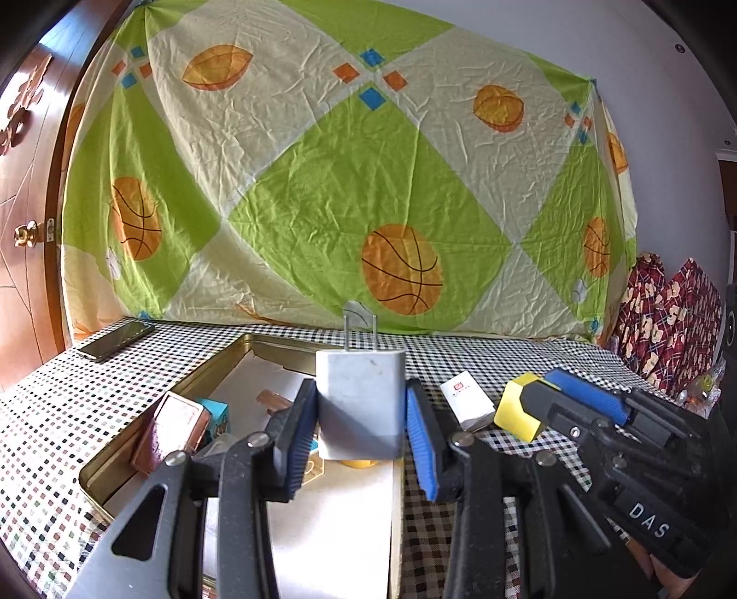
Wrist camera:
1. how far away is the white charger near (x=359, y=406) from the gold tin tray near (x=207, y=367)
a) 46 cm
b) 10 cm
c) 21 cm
c)
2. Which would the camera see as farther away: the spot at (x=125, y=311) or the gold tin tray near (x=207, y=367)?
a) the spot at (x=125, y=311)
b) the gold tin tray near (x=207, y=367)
a)
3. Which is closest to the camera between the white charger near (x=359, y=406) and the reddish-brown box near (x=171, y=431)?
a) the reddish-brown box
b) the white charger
b)
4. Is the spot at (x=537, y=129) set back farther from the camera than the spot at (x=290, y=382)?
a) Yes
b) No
a)
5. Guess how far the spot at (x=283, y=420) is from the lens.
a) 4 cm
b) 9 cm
b)
